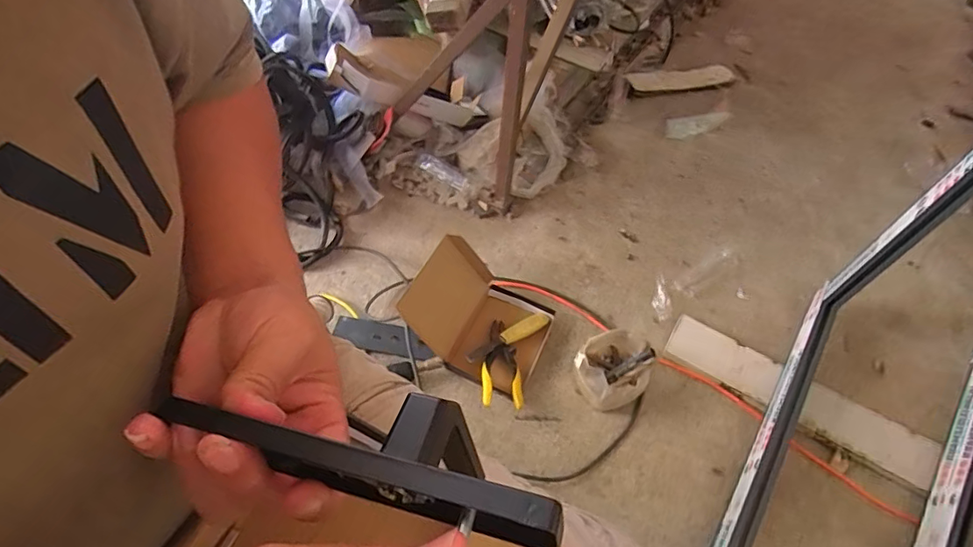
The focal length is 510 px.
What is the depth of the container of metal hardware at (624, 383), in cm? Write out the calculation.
Edge pixels: (573, 361), (655, 361)
Actual span ≈ 14.9 cm
Span in pixels = 655 - 573 = 82 px
Distance = focal length * actual span / span in pixels = 510 * 14.9 / 82 = 92.7 cm
